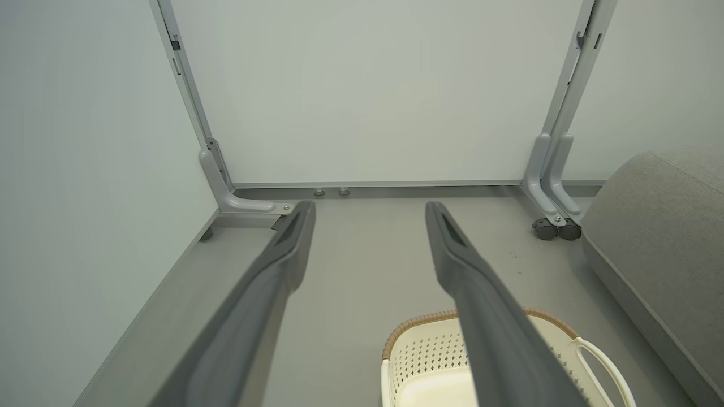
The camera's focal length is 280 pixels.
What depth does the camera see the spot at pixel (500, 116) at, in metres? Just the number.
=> 0.760
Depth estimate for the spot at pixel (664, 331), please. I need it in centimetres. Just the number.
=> 43.4
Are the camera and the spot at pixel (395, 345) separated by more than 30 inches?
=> no
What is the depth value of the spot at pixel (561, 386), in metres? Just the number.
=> 0.051
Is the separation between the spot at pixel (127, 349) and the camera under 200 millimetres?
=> no
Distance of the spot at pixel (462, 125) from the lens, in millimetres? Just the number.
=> 775
